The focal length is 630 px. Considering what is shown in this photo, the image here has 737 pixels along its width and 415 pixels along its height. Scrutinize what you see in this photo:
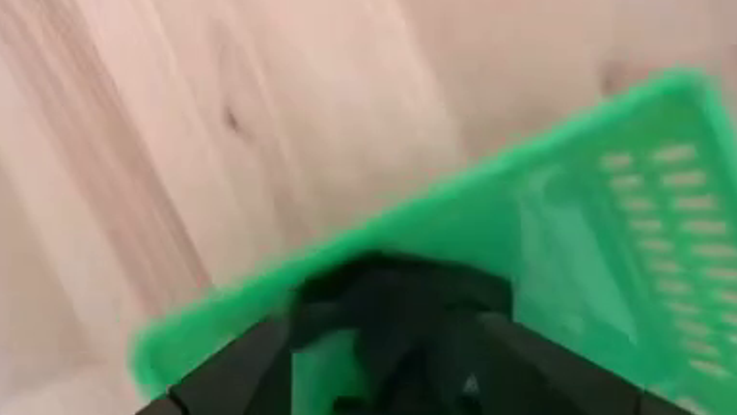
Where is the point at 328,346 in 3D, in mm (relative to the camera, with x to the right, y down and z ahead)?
(-12, 43, 192)

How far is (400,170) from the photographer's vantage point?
0.198 m

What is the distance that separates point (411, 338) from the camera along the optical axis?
18.0cm

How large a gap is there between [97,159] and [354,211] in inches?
3.25

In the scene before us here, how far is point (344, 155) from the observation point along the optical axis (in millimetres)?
197

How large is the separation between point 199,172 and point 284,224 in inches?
1.23

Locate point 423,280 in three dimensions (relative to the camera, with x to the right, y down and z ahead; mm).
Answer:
(16, 21, 180)

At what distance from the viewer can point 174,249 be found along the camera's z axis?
197 mm

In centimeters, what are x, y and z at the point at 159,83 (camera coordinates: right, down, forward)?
(-6.5, -3.8, 19.3)

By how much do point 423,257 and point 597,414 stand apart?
123mm

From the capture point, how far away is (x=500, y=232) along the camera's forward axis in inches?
7.73

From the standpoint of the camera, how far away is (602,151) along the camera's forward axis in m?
0.195

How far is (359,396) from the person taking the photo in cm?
19.3

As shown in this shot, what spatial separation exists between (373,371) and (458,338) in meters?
0.027

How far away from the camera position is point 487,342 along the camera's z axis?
10.1 centimetres

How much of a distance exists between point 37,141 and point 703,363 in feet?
0.726

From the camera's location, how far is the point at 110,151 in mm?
194

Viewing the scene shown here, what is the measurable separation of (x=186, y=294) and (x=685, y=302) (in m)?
0.156
